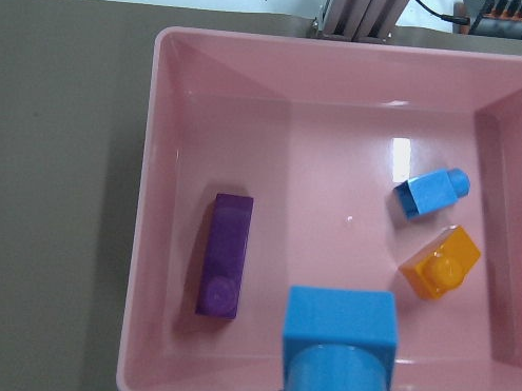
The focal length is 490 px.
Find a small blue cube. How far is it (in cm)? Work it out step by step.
Location: (436, 190)
Edge pixels: (401, 202), (467, 178)
Size in the image = sqrt((467 - 401)^2 + (202 - 178)^2) = 70 px
True size: about 6.1 cm
Depth = focal length * true size / size in the image = 490 * 6.1 / 70 = 42.7 cm
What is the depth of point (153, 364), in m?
0.363
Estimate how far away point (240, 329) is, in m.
0.404
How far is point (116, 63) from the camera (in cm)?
44.9
